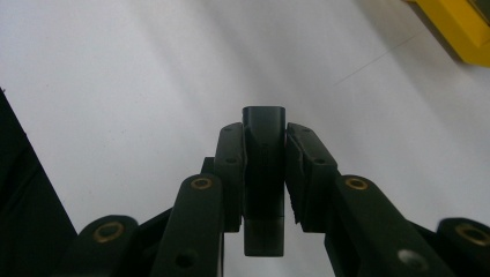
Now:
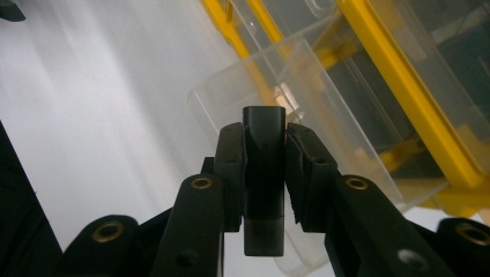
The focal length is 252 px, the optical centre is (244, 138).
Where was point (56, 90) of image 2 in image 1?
out of view
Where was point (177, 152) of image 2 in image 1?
[226, 21]
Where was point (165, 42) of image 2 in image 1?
out of view
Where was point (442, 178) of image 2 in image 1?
out of view
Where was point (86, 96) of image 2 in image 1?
out of view
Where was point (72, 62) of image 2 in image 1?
out of view
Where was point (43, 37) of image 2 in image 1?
out of view
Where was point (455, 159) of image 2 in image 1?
out of view
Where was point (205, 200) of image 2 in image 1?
on the gripper
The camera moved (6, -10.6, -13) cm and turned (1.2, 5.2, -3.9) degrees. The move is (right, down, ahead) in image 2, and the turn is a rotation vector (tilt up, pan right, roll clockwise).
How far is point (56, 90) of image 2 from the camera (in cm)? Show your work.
In image 1: out of view, so can't triangulate
Depth by eye ≈ 31.5 cm
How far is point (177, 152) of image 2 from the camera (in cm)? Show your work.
In image 1: (226, 21)
Lens distortion: small
Without the rotation = (226, 21) rotated by (-1.2, -5.2, 3.9) degrees = (211, 25)
Shift in y = 25 − 152 = -127 px
Pixels from centre = 25 − 138 = -113 px
Depth = (focal length × move down − pixels from centre × move ahead) / shift = (252 × (-10.6) − (-113) × (-13)) / (-127) = (-2671.2 − 1469) / (-127) = -4140.2 / (-127) = 32.6 cm
